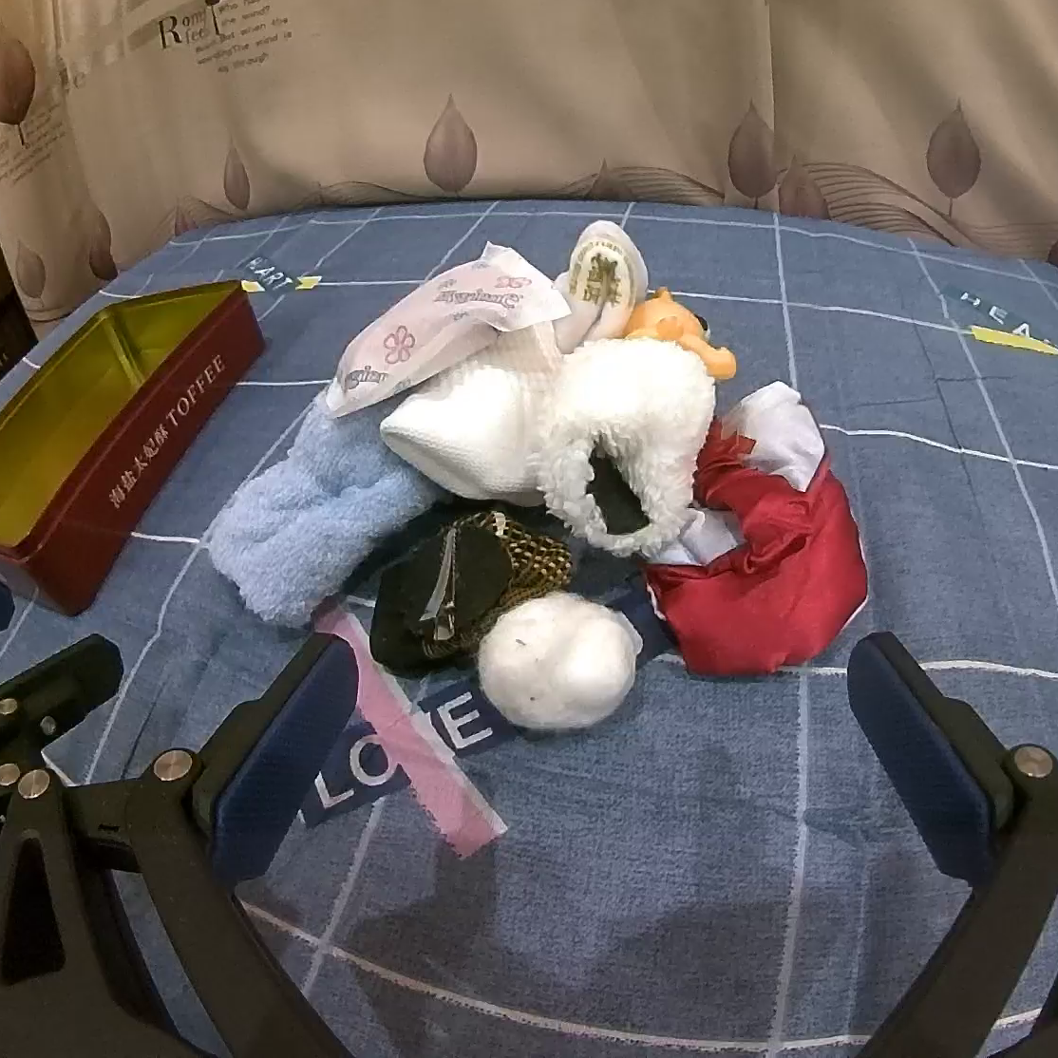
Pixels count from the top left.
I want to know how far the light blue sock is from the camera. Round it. 19 cm.
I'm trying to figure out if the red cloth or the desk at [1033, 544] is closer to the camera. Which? The red cloth.
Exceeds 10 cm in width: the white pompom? Nope.
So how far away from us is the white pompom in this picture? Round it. 15 cm.
